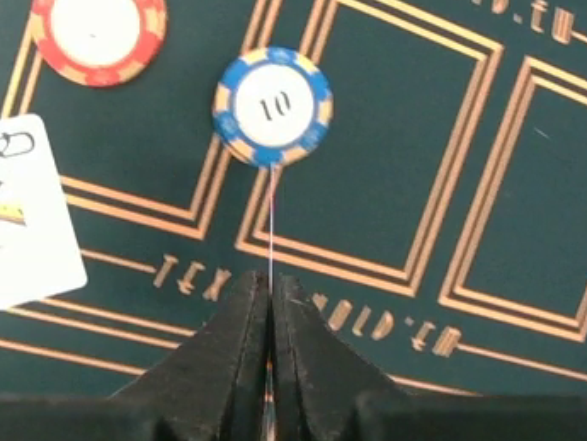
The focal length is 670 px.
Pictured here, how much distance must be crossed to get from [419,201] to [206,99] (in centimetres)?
9.5

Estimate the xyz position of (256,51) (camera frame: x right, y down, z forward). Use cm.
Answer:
(-1.3, -5.7, 22.4)

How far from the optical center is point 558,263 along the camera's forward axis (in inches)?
11.70

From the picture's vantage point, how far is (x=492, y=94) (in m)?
0.27

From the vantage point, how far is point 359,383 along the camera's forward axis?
0.09 metres

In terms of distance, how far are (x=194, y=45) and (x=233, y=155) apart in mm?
41

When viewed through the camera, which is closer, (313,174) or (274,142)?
(274,142)

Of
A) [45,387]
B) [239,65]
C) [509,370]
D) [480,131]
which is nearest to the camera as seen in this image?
[239,65]

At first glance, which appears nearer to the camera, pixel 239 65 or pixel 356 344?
pixel 239 65

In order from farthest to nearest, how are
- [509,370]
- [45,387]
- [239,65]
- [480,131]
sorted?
[509,370]
[480,131]
[45,387]
[239,65]

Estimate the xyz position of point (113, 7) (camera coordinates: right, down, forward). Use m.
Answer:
(-0.058, -0.068, 0.212)

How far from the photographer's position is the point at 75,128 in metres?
0.23

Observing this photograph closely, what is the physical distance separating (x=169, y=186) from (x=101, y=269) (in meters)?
0.04

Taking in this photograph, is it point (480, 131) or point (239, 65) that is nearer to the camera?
point (239, 65)

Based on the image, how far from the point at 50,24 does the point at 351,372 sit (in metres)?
0.17

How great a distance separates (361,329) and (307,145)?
8.5 cm

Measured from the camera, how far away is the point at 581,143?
0.29 metres

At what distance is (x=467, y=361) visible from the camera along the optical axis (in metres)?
0.29

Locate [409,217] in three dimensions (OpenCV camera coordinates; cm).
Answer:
(4.7, -0.2, 27.2)

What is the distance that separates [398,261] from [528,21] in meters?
0.11

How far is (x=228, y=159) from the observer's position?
246 millimetres

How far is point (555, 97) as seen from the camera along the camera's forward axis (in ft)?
0.91

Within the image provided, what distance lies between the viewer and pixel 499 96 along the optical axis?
271mm
